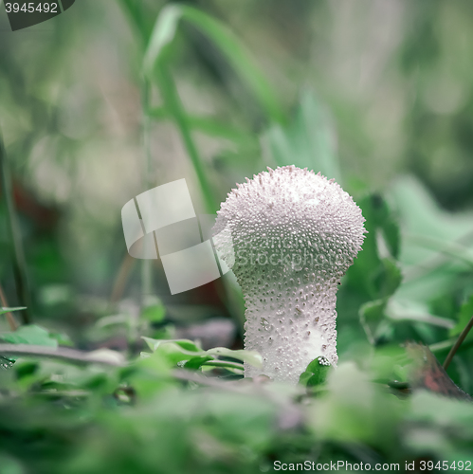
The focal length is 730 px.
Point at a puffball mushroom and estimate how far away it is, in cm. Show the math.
Location: (290, 264)
Edges: (290, 166), (290, 382)
Size in pixels = 382 - 166 = 216 px
Real size ≈ 4.9 cm
Depth = focal length × real size / size in pixels = 730 × 4.9 / 216 = 16.6 cm
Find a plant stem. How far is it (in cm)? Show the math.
Location: (147, 181)
Edges: (145, 79), (145, 302)
Size in pixels = 302 - 79 = 223 px
Real size ≈ 7.2 cm
Depth = focal length × real size / size in pixels = 730 × 7.2 / 223 = 23.6 cm
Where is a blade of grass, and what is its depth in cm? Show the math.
Location: (220, 42)
Edges: (157, 19), (283, 114)
Size in pixels = √((283 - 157)² + (114 - 19)²) = 158 px
Real size ≈ 5.9 cm
Depth = focal length × real size / size in pixels = 730 × 5.9 / 158 = 27.3 cm
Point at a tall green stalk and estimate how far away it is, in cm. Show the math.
Location: (185, 133)
Edges: (160, 66), (213, 212)
Size in pixels = √((213 - 160)² + (212 - 66)²) = 155 px
Real size ≈ 5.4 cm
Depth = focal length × real size / size in pixels = 730 × 5.4 / 155 = 25.4 cm
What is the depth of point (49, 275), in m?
0.352
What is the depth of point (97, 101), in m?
0.368
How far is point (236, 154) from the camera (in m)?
0.306
